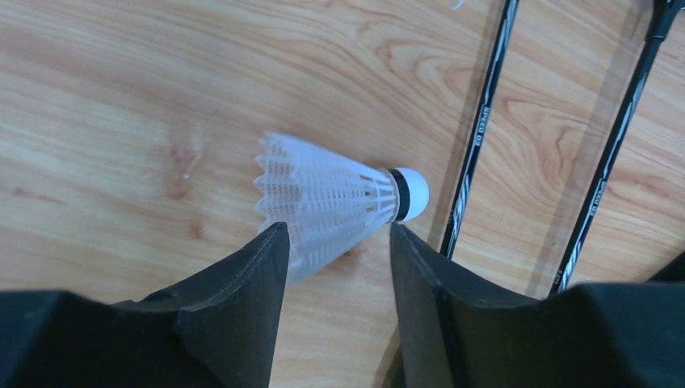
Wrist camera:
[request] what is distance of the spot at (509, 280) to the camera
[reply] The spot at (509, 280) sits about 20.3 cm away.
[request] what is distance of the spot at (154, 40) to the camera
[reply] The spot at (154, 40) sits about 15.4 cm away.
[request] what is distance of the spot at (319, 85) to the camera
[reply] The spot at (319, 85) sits about 16.9 cm away.
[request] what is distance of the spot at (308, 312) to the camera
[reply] The spot at (308, 312) sits about 18.3 cm away.
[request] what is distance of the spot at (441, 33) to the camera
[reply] The spot at (441, 33) sits about 17.7 cm away.
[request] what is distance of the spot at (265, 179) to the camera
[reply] The spot at (265, 179) sits about 16.4 cm away.
